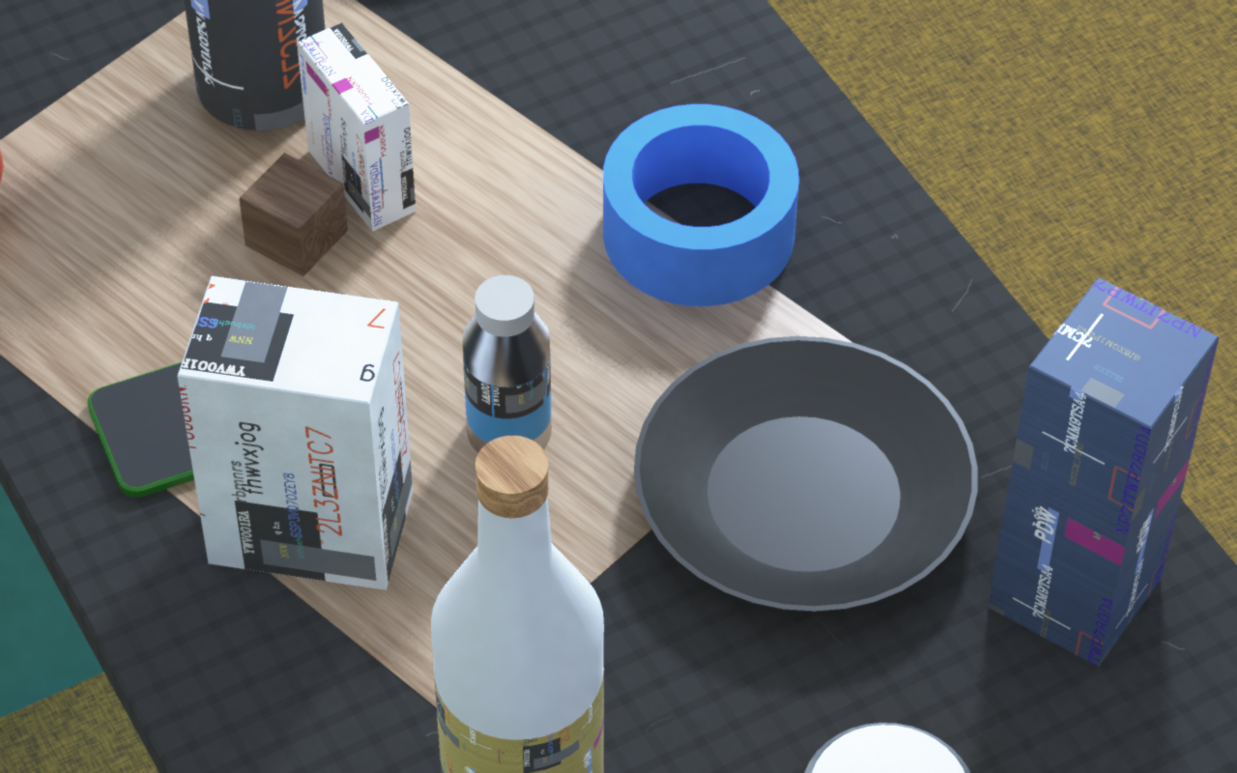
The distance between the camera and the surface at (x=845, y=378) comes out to 1.70 meters.
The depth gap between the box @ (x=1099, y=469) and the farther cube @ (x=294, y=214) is 0.24 meters.
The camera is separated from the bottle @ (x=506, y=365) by 1.62 meters.
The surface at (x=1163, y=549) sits 1.61 meters from the camera.
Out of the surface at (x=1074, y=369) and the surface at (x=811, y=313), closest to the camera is the surface at (x=1074, y=369).
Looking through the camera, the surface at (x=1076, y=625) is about 1.59 meters away.
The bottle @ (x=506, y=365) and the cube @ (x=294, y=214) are 0.19 meters apart.
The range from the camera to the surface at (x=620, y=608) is 1.63 meters.
